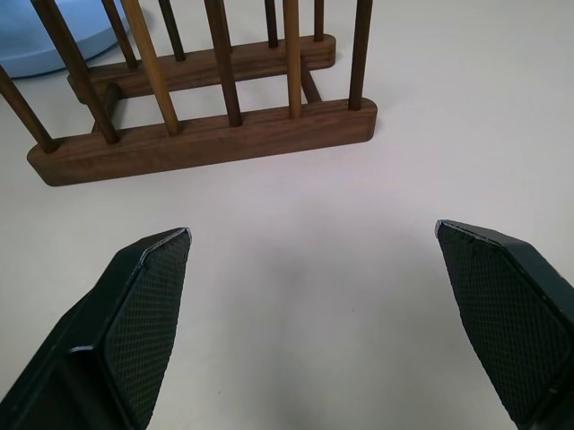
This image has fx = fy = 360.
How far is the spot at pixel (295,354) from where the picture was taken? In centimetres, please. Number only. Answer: 14.0
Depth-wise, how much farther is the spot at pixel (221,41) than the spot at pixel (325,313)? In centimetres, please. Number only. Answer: 3.2
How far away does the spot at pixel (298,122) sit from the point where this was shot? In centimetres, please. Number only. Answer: 21.5
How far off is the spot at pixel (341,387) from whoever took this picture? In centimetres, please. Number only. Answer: 12.9
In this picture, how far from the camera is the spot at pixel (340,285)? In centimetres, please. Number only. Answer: 15.3
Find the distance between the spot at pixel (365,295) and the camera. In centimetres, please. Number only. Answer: 14.7
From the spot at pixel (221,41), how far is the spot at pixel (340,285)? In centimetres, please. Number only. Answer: 13.4
